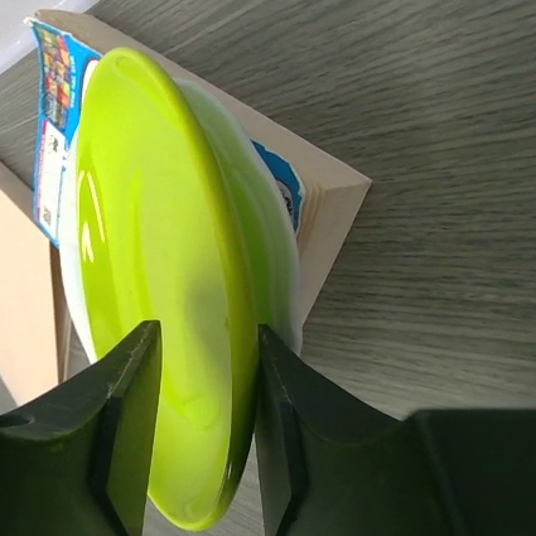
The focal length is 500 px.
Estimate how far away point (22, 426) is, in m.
0.07
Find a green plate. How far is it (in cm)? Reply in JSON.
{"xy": [162, 250], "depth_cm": 16.6}
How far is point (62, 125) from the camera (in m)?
0.26
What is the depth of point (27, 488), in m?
0.05
